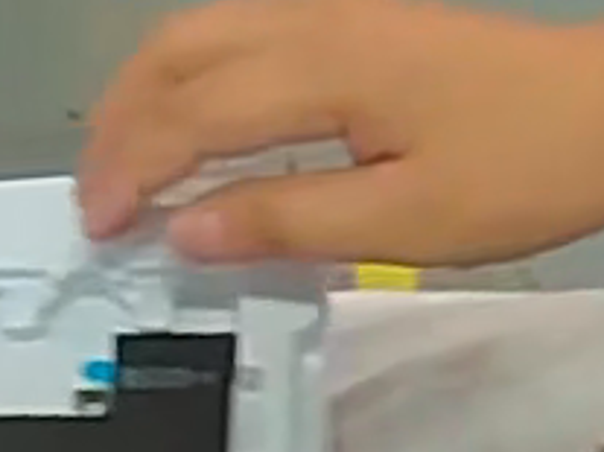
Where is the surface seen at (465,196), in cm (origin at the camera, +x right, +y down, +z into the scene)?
(3.7, -0.7, 38.7)

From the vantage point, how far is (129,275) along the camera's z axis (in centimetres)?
45.0

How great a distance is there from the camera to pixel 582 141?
388mm

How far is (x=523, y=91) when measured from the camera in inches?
15.22

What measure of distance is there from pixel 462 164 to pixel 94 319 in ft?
0.377

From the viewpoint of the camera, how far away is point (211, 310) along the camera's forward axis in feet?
1.458

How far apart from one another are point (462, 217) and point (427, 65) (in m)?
0.035

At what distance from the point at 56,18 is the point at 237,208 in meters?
1.134

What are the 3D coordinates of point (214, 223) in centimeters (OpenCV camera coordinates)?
(-2.1, -0.1, 40.7)

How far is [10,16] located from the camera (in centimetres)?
149.0

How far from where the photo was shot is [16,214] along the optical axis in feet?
1.540

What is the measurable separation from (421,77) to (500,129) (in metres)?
0.021

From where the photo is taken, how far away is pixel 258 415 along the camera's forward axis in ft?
1.387

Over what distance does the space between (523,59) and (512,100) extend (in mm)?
13

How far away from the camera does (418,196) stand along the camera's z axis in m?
0.389

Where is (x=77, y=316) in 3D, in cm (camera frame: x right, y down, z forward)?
(-5.9, 2.4, 44.5)

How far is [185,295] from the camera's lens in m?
0.448
